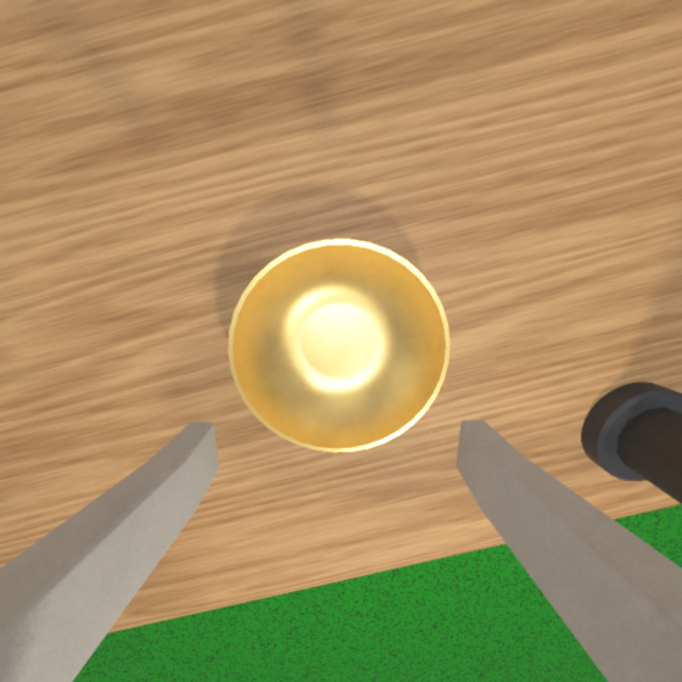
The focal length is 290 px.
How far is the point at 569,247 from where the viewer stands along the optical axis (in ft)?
0.754

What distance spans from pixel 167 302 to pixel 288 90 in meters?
0.173

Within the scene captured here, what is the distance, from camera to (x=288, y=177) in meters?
0.211

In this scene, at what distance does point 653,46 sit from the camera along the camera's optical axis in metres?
0.198

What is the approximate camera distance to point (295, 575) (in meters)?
0.304

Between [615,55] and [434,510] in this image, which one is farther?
[434,510]

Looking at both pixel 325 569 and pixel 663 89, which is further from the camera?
pixel 325 569

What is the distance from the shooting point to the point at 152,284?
22.6cm

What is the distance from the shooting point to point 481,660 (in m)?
1.353

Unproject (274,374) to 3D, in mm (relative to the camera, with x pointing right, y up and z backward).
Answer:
(-52, -26, -231)

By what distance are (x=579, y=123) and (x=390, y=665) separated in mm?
1984

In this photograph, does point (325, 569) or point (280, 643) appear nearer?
point (325, 569)

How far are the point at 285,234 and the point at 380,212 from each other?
7.2 cm

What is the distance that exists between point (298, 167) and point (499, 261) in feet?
0.548

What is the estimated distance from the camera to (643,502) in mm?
296

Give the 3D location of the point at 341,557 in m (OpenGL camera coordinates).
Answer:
(0.001, -0.220, -0.300)

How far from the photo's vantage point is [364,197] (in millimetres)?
216
